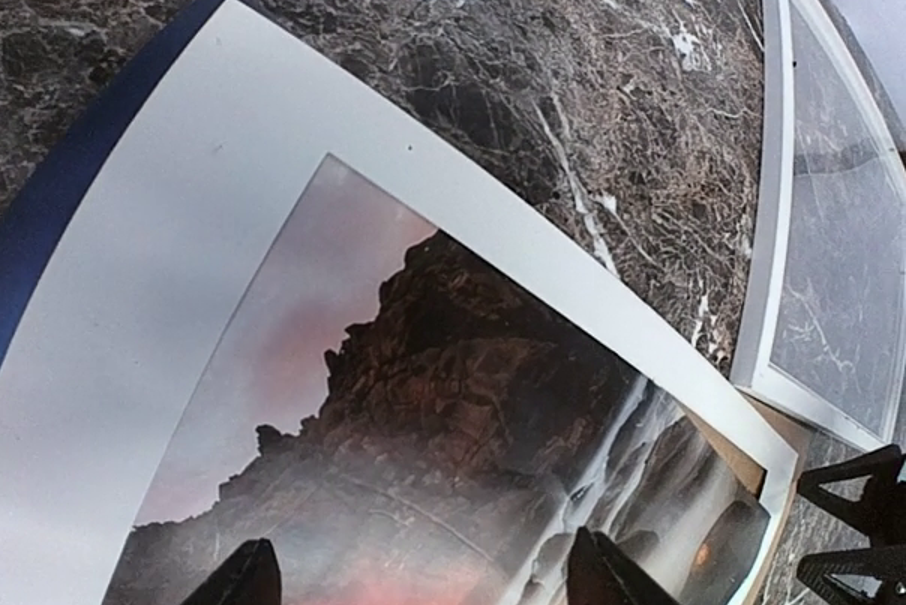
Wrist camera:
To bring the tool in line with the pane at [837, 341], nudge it right.
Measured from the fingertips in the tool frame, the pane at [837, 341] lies 331 mm right, 74 mm down and 206 mm forward.
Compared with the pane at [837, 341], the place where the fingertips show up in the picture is lower.
